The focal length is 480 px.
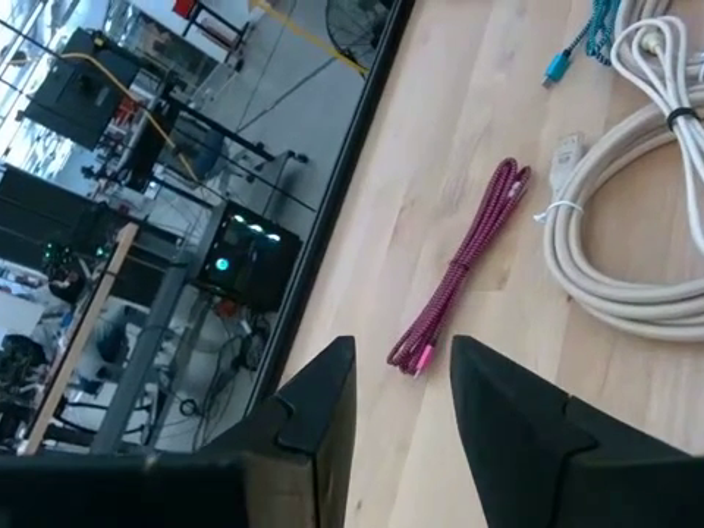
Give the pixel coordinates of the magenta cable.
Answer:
[461, 264]

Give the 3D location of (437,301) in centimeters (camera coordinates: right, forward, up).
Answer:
(5.9, 32.8, -2.6)

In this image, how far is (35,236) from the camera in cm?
266.8

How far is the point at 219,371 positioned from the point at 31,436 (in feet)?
3.172

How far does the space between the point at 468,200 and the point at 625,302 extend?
0.549 feet

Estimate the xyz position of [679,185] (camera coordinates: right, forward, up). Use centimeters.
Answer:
(16.8, 24.0, 4.0)

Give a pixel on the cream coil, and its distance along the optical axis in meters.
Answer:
[676, 220], 0.234 meters

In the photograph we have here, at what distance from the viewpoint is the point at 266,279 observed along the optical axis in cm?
257.1

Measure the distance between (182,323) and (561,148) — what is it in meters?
2.756

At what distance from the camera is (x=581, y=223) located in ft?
0.910

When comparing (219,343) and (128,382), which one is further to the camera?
(219,343)

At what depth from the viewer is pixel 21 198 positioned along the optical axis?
267.0cm

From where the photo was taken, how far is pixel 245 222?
2561 mm

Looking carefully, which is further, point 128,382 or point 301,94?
point 301,94

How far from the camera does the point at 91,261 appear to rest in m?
2.579

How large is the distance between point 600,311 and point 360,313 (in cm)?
22.7

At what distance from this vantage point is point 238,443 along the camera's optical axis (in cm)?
6.1

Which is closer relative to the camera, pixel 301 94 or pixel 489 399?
pixel 489 399

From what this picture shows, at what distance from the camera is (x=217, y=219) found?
2.505m
